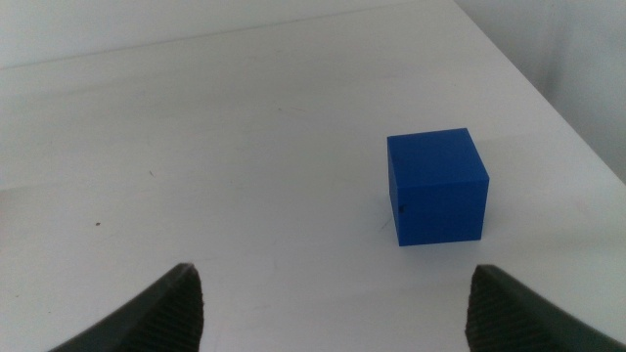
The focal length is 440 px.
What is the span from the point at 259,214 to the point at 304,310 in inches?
3.52

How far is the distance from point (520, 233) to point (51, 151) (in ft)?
1.365

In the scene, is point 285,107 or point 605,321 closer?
point 605,321

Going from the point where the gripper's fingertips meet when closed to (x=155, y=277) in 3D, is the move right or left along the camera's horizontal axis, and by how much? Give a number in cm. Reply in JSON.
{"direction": "left", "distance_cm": 11.0}

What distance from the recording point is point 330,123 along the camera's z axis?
402 mm

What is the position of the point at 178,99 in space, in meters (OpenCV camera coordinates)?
(-0.146, -0.083, 0.480)

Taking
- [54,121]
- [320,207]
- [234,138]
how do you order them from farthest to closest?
[54,121]
[234,138]
[320,207]

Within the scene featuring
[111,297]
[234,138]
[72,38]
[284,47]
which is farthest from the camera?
[72,38]

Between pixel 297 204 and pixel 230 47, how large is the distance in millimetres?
322

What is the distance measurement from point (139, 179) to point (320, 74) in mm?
217

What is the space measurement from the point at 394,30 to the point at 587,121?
27.6cm

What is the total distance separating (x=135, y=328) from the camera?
8.2 centimetres

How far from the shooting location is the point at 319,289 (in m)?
0.266

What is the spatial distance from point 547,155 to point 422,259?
134 millimetres

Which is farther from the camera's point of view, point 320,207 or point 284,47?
point 284,47

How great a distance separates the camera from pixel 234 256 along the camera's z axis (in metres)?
0.295

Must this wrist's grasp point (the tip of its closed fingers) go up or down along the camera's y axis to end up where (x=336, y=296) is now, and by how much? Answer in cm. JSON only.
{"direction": "down", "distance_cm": 4.0}

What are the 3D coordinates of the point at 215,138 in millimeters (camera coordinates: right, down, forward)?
(-90, -34, 410)

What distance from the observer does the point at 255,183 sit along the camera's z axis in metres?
0.352

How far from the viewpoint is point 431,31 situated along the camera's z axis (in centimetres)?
52.3

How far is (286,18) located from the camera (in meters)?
0.607

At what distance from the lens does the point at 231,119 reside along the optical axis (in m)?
0.432

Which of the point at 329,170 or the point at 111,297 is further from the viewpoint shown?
the point at 329,170

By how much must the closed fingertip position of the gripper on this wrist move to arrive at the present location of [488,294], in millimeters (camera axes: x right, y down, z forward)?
(35, -3, -14)

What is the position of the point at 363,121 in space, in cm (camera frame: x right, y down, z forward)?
(4.5, -4.8, 39.7)

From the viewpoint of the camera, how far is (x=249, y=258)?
0.292 m

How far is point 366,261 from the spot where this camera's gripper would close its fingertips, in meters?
0.162
